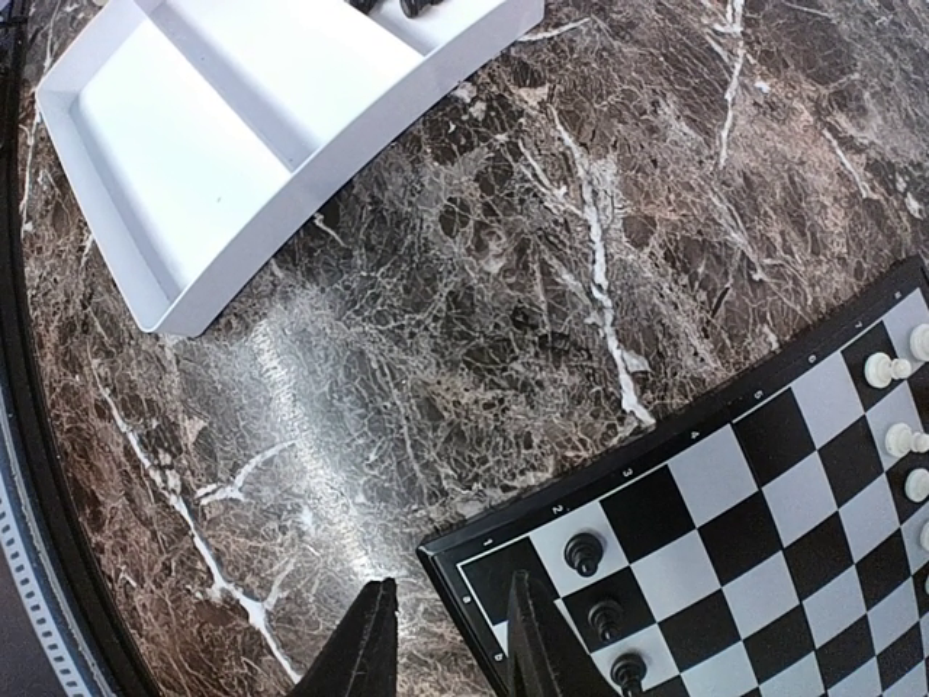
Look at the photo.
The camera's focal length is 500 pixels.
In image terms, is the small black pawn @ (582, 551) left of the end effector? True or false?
false
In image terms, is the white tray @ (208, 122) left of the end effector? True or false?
true
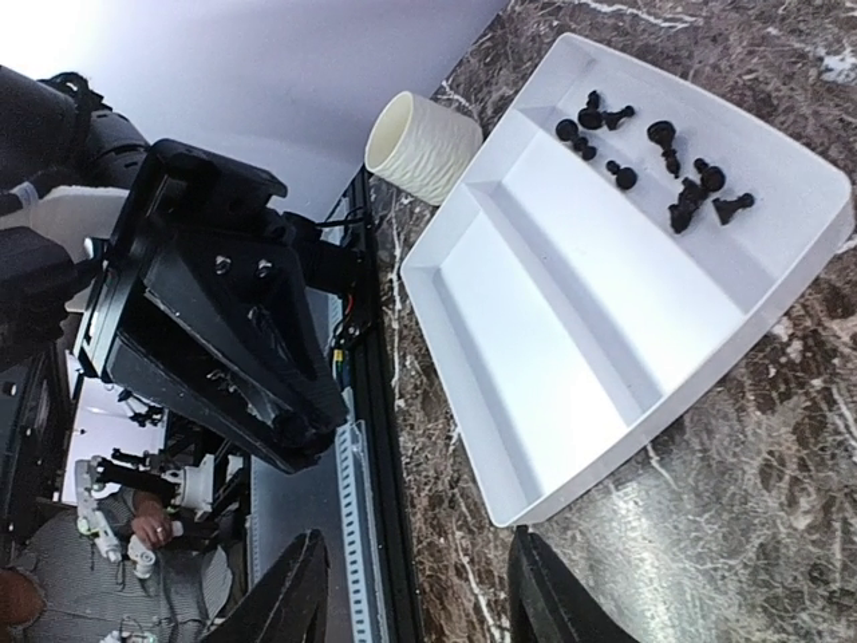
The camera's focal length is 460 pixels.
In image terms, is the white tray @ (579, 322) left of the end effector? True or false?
false
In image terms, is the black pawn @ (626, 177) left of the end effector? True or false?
false
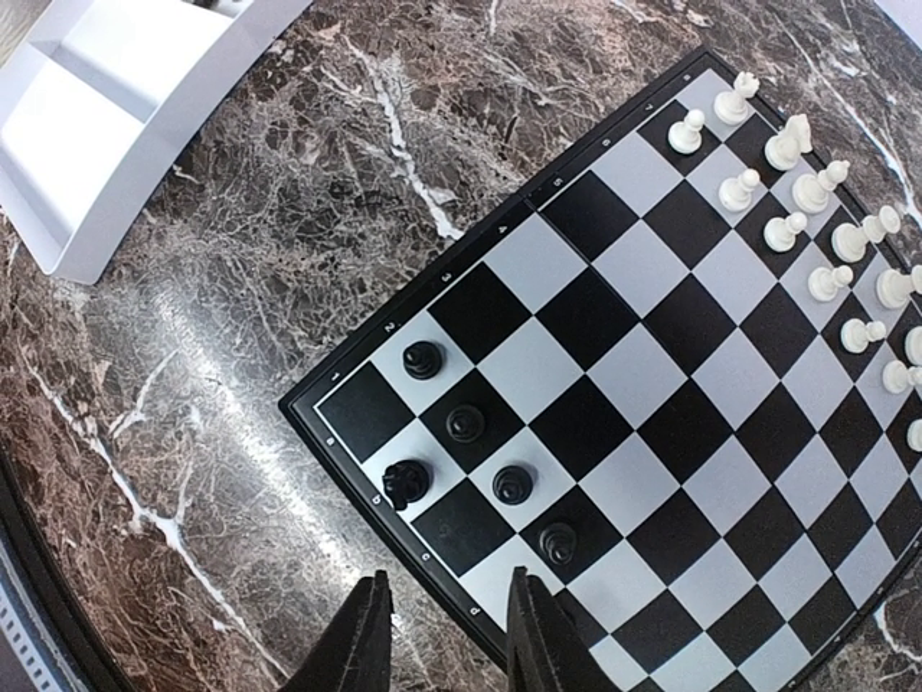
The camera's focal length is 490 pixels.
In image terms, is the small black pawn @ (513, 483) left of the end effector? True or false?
false
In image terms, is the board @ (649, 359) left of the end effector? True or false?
false
